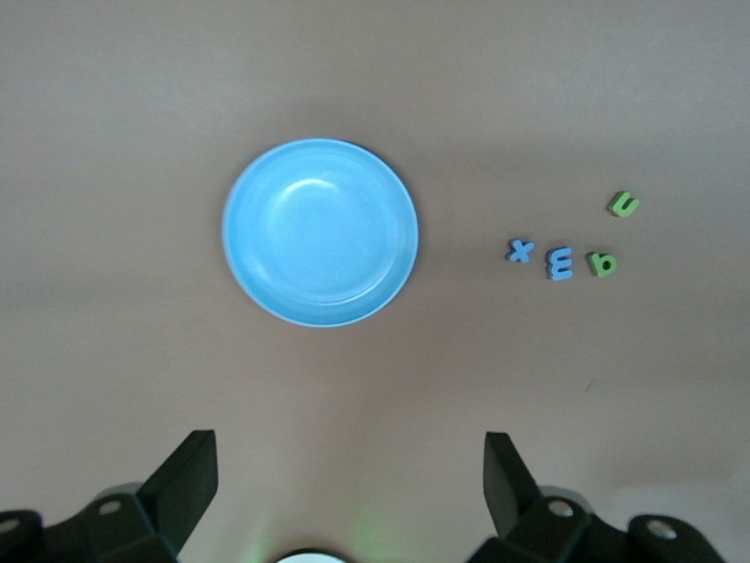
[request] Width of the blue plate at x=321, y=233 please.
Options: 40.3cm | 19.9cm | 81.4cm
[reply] 19.9cm
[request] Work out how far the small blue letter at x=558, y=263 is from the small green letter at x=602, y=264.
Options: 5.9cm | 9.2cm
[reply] 5.9cm
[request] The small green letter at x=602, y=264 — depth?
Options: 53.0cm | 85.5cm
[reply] 53.0cm
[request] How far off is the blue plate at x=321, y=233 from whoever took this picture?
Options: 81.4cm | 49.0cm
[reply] 49.0cm
